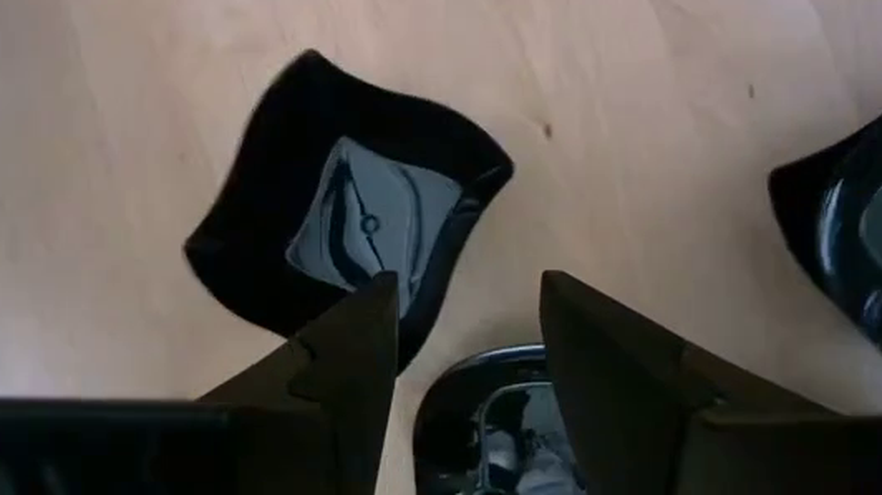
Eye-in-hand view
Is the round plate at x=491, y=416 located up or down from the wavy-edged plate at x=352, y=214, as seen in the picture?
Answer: down
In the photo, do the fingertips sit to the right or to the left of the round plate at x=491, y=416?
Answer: left
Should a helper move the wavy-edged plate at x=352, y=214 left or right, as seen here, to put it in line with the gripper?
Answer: right
